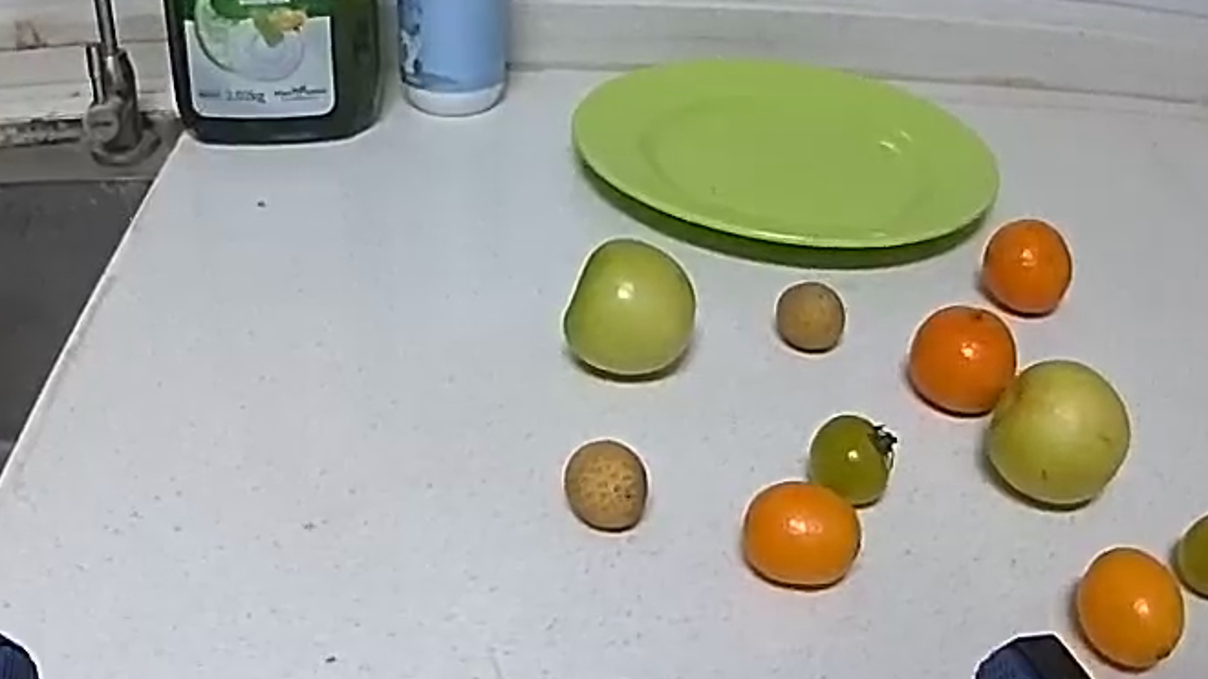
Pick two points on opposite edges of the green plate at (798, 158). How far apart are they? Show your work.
Physical span ≈ 22.0 cm
Opposite edges: (572, 125), (997, 183)
Apparent span = √((997 − 572)² + (183 − 125)²) = 429 px
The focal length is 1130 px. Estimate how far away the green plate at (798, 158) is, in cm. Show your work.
Depth = focal length × physical span ÷ apparent span = 1130 × 22.0 ÷ 429 = 57.9 cm
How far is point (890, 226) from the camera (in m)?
0.499
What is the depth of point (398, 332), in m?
0.447
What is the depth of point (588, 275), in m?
0.405
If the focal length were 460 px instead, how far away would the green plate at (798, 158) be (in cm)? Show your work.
Depth = focal length × physical span ÷ apparent span = 460 × 22.0 ÷ 429 = 23.6 cm
